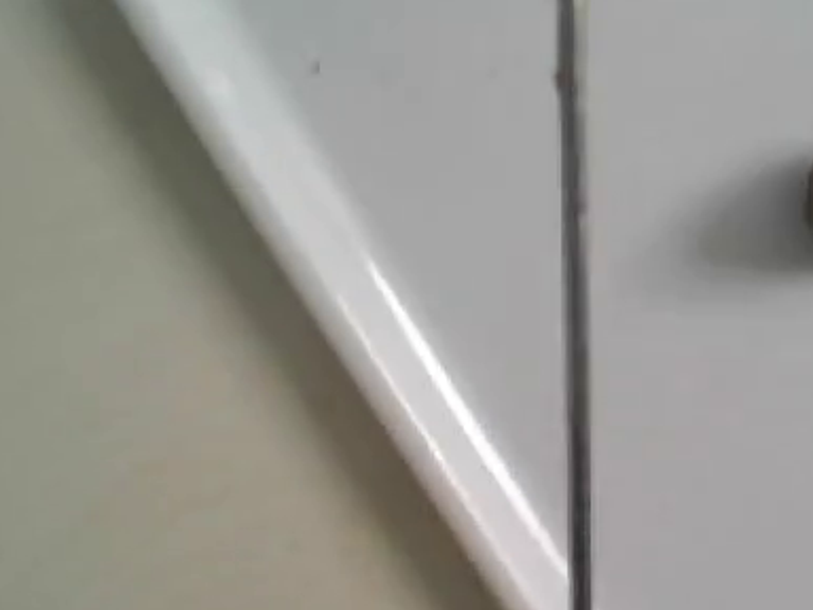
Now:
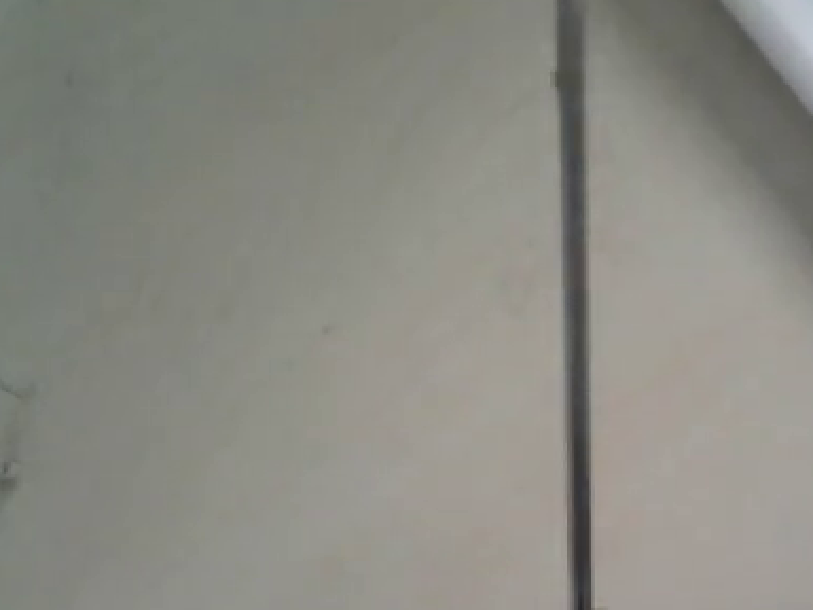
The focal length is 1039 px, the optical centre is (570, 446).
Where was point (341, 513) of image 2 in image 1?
out of view
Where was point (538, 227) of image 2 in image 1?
[236, 604]
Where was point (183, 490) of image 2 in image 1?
out of view
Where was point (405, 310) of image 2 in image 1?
out of view
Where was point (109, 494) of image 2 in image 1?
out of view
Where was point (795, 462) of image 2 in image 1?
out of view
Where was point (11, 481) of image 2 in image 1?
out of view
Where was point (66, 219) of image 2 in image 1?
out of view
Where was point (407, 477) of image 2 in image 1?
out of view
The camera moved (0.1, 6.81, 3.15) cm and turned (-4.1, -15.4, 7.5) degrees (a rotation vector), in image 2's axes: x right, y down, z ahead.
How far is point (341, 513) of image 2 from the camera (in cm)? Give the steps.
Same point in image 1: out of view, so can't triangulate
Depth by eye ≈ 23.4 cm
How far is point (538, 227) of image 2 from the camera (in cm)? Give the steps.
Same point in image 1: (236, 604)
Lens distortion: small
Without the rotation = (236, 604) rotated by (4.1, 15.4, -7.5) degrees = (544, 545)
Disparity in y = 545 - 227 = 318 px
Pixels from centre = 545 - 446 = 99 px
Depth = (focal length · move down - pixels from centre · move ahead) / disparity = (1039 · 6.81 - 99 · 3.15) / 318 = (7075.59 - 311.85) / 318 = 6763.74 / 318 = 21.3 cm
